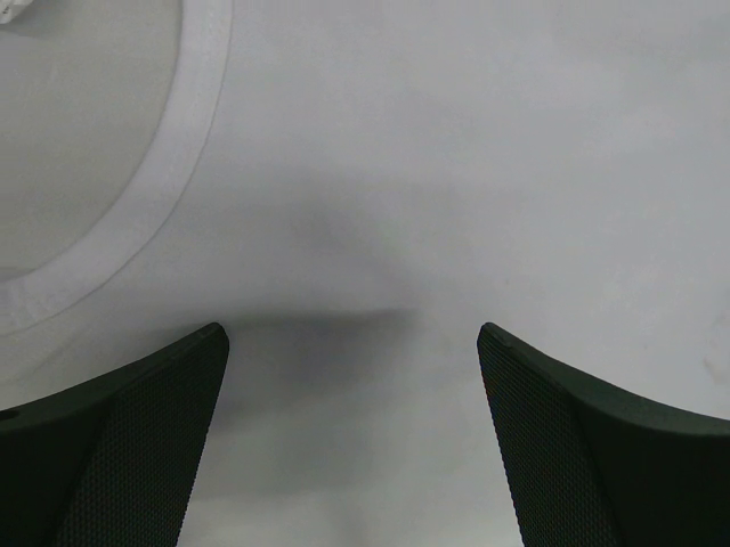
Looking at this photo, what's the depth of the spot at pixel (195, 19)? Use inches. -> 5.4 inches
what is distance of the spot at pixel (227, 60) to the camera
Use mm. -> 143 millimetres
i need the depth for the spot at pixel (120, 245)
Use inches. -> 5.5 inches
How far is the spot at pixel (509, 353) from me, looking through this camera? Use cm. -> 11.9 centimetres
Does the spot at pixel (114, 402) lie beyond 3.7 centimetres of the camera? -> yes
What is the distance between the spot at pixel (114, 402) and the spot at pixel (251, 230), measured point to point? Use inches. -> 3.1 inches
